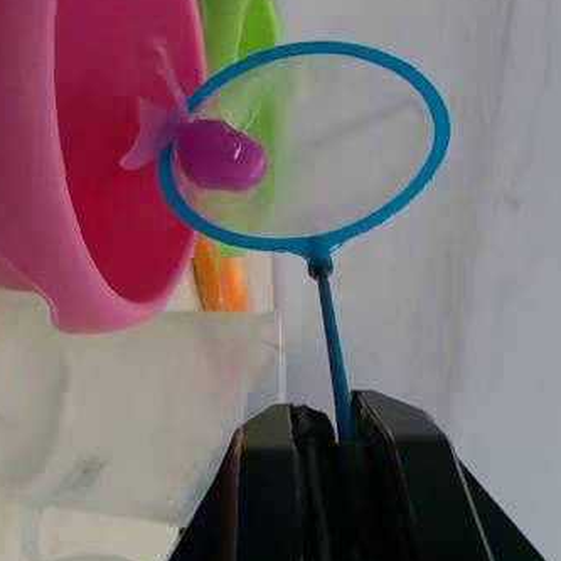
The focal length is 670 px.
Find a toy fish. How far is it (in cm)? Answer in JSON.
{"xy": [219, 159], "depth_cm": 18.0}
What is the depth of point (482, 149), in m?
0.594
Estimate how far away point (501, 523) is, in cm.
6.6
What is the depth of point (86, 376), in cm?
25.1
